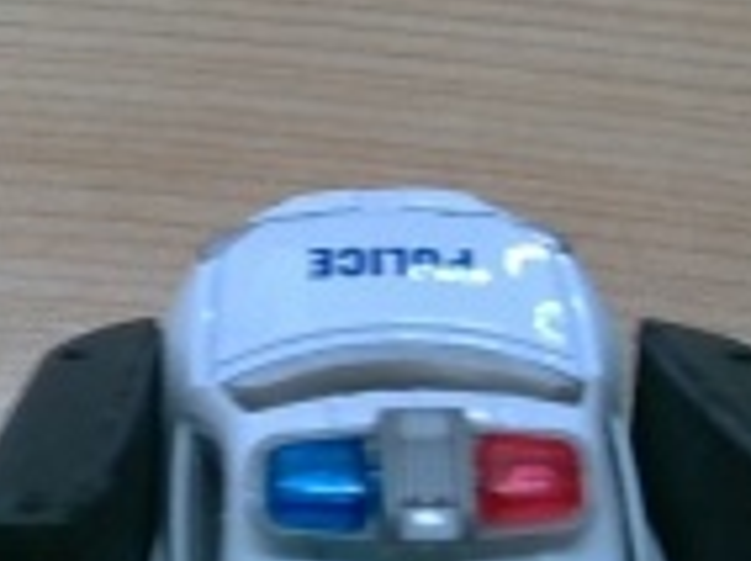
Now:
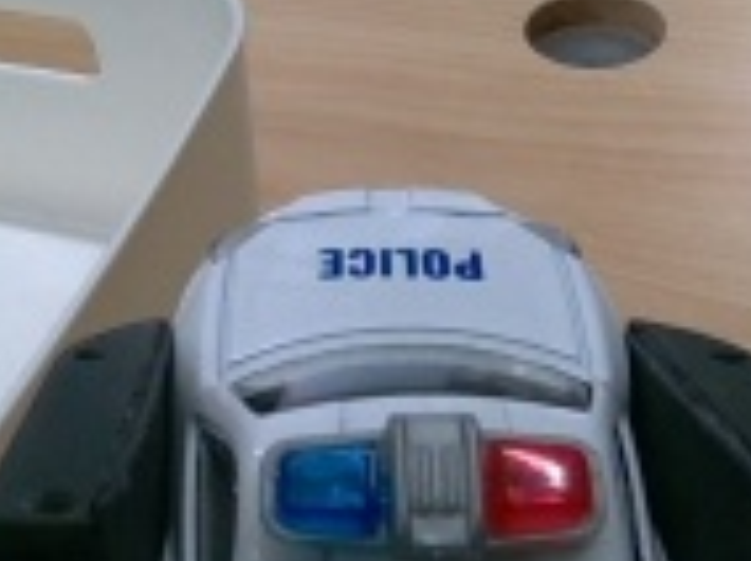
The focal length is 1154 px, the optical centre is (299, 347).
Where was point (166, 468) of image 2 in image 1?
on the gripper
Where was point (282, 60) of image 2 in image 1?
out of view
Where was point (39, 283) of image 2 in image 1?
out of view
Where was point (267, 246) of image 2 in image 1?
moved
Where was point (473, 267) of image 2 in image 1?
moved
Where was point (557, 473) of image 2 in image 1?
moved
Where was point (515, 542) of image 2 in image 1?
moved
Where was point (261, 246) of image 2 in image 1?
moved
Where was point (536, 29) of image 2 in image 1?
out of view
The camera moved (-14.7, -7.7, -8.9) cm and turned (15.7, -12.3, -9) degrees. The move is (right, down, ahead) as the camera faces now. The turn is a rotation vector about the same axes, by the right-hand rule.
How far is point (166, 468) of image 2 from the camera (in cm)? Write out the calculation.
In image 1: it moves with the camera, so can't triangulate
Estimated depth ≈ 9.1 cm
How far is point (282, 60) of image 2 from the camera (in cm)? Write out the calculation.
In image 1: out of view, so can't triangulate
Estimated depth ≈ 42.7 cm
